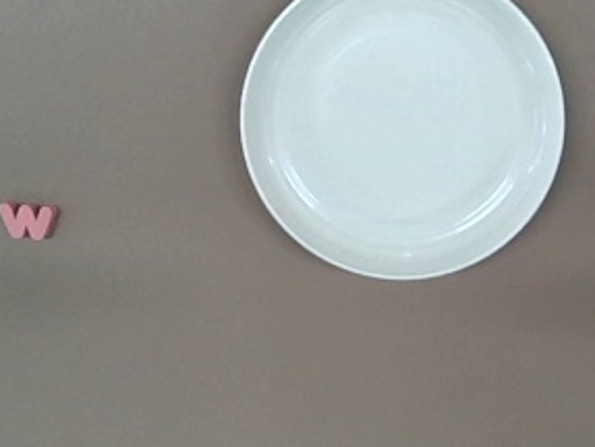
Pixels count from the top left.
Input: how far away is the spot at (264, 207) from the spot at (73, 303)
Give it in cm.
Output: 15.3 cm
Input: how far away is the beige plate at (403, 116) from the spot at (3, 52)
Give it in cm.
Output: 26.0 cm
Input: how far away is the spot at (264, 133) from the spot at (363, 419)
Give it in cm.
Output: 21.6 cm
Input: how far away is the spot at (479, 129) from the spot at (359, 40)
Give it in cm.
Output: 9.4 cm
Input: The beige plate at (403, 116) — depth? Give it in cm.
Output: 50.5 cm
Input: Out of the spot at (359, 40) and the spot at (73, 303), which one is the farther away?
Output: the spot at (73, 303)
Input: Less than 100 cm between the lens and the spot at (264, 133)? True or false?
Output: true
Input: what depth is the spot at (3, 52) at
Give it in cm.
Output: 53.5 cm
